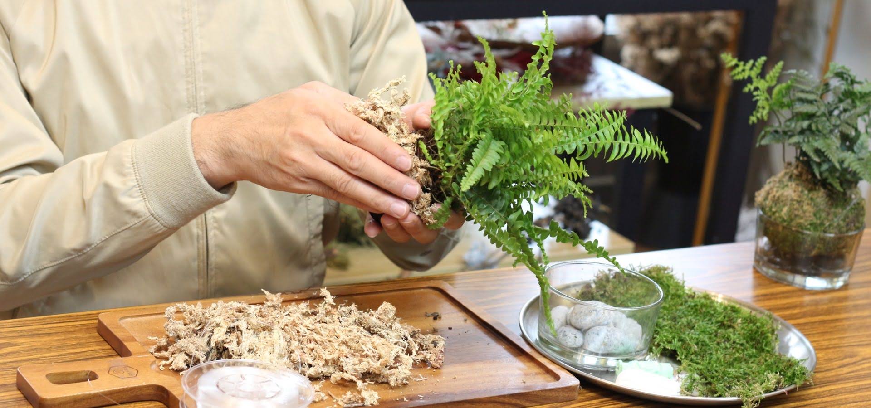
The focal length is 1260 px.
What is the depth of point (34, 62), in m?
1.145
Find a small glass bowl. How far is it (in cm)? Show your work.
Position in the image: (599, 314)
Opposite edges: (539, 314), (658, 313)
Apparent span = sqrt((658 - 539)^2 + (314 - 313)^2) = 119 px
True span ≈ 9.5 cm
Distance = focal length * true span / apparent span = 1260 * 9.5 / 119 = 100.6 cm
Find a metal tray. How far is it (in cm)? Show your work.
Position in the image: (608, 378)
Opposite edges: (524, 337), (814, 360)
Apparent span = sqrt((814 - 524)^2 + (360 - 337)^2) = 291 px
True span ≈ 25.0 cm
Distance = focal length * true span / apparent span = 1260 * 25.0 / 291 = 108.2 cm
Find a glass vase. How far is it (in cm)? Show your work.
Position in the image: (804, 255)
Opposite edges: (756, 245), (852, 264)
Apparent span = sqrt((852 - 756)^2 + (264 - 245)^2) = 98 px
True span ≈ 9.5 cm
Distance = focal length * true span / apparent span = 1260 * 9.5 / 98 = 122.1 cm
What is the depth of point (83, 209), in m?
1.051
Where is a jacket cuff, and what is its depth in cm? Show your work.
Position in the image: (174, 176)
Opposite edges: (155, 131), (192, 219)
Apparent span = sqrt((192 - 155)^2 + (219 - 131)^2) = 95 px
True span ≈ 7.8 cm
Distance = focal length * true span / apparent span = 1260 * 7.8 / 95 = 103.5 cm
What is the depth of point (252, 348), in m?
0.954
